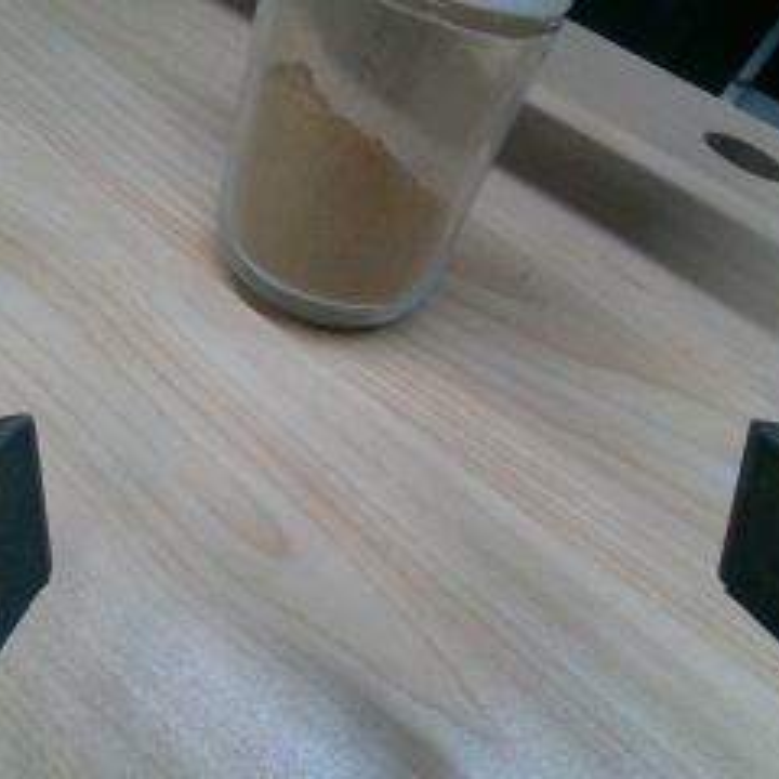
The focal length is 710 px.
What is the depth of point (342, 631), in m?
0.096
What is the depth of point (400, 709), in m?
0.091
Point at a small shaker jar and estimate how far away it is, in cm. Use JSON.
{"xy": [384, 79], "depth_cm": 10.3}
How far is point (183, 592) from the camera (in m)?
0.094
